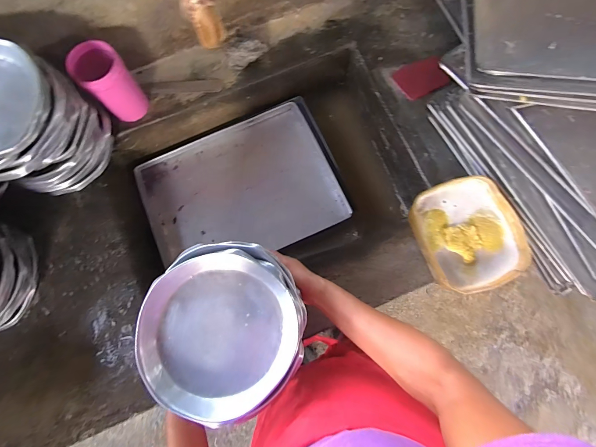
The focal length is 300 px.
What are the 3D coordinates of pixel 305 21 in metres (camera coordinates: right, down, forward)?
(0.017, -0.473, 0.706)

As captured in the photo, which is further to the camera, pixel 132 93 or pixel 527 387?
pixel 527 387

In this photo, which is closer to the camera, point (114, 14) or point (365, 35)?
point (114, 14)

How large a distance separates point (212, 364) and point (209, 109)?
1.829 feet

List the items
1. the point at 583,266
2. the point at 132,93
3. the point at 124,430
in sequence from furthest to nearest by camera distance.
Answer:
the point at 124,430 > the point at 132,93 > the point at 583,266

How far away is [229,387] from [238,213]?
0.430m

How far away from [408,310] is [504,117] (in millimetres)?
880

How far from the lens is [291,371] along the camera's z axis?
392 mm

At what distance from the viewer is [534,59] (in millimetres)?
536

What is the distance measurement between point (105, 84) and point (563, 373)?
5.841 ft

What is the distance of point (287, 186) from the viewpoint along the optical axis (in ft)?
2.455

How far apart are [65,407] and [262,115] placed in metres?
0.742

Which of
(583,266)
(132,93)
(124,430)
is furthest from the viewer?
(124,430)

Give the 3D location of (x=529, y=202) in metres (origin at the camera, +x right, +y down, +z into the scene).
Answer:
(0.435, -0.040, 0.567)

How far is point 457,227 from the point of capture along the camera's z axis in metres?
0.577

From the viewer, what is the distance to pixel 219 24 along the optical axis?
37.1 centimetres

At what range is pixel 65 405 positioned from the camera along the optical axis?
1.814ft

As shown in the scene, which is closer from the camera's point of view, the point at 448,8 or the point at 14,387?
the point at 14,387

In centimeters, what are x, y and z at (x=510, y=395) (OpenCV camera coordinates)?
(83.7, 67.7, 118.7)

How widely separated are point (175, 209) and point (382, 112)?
536 millimetres

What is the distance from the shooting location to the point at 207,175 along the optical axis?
765 millimetres

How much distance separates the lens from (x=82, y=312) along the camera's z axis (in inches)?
23.07

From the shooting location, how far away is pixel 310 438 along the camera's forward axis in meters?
0.342
